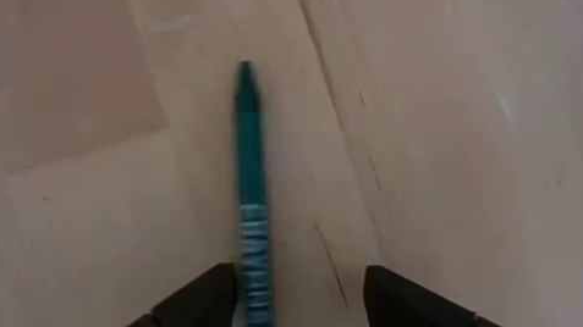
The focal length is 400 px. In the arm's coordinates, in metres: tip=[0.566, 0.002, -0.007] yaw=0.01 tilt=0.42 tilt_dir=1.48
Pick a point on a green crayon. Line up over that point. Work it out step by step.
Green crayon: pixel (252, 227)
Going straight down, the gripper lands at: (306, 287)
Gap right in the picture ~ -0.015 m
Gap up in the picture ~ 0.016 m
Picture right, in the arm's axes = (cos(yaw), sin(yaw)) = (cos(0.01), sin(0.01)) = (1.000, 0.010)
Picture up, in the arm's axes = (-sin(yaw), cos(yaw)) = (-0.010, 1.000)
Move = gap right * picture right + gap up * picture up = -0.015 * (1.000, 0.010) + 0.016 * (-0.010, 1.000) = (-0.015, 0.016) m
Goal = tip + move = (0.566, 0.002) + (-0.015, 0.016) = (0.551, 0.018) m
Distance to move = sqrt((-0.015)**2 + 0.016**2) = 0.022 m
Already lined up (within 0.02 m)? 0.022 >= 0.02, so no
